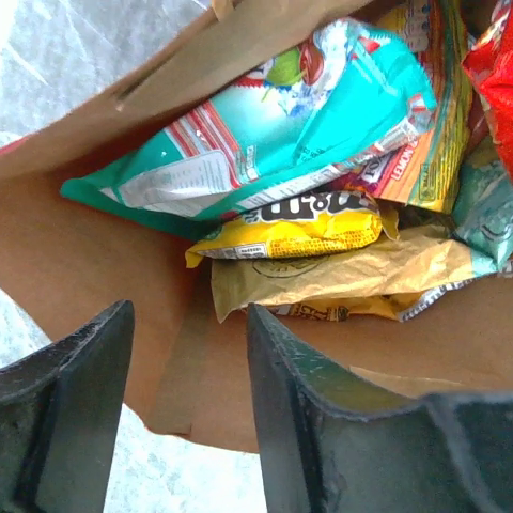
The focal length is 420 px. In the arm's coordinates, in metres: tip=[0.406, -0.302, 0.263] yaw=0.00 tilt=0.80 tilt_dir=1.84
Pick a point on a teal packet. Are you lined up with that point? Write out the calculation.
Teal packet: pixel (343, 98)
Where the gripper would land if lowered vertically: (253, 277)
Gap right in the picture ≈ 0.045 m
Gap up in the picture ≈ 0.081 m
Picture right, in the arm's axes = (cos(yaw), sin(yaw)) = (cos(0.00), sin(0.00)) = (1.000, 0.000)
Picture up, in the arm's axes = (-sin(yaw), cos(yaw)) = (0.000, 1.000)
Move = gap right · picture right + gap up · picture up = 0.045 · (1.000, 0.000) + 0.081 · (0.000, 1.000) = (0.045, 0.081) m
Goal = tip + move = (0.406, -0.302) + (0.045, 0.081) = (0.451, -0.221) m
Length of the move = √(0.045² + 0.081²) = 0.093 m
Lined up (within 0.02 m)? 0.093 ≥ 0.02, so no
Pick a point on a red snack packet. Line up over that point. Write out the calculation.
Red snack packet: pixel (508, 63)
Where the gripper would land if lowered vertically: (253, 277)
Gap right in the picture ≈ 0.104 m
Gap up in the picture ≈ 0.091 m
Picture right, in the arm's axes = (cos(yaw), sin(yaw)) = (cos(0.00), sin(0.00)) = (1.000, 0.000)
Picture up, in the arm's axes = (-sin(yaw), cos(yaw)) = (0.000, 1.000)
Move = gap right · picture right + gap up · picture up = 0.104 · (1.000, 0.000) + 0.091 · (0.000, 1.000) = (0.104, 0.091) m
Goal = tip + move = (0.406, -0.302) + (0.104, 0.091) = (0.510, -0.211) m
Length of the move = √(0.104² + 0.091²) = 0.138 m
Lined up to begin with (within 0.02 m)? 0.138 ≥ 0.02, so no
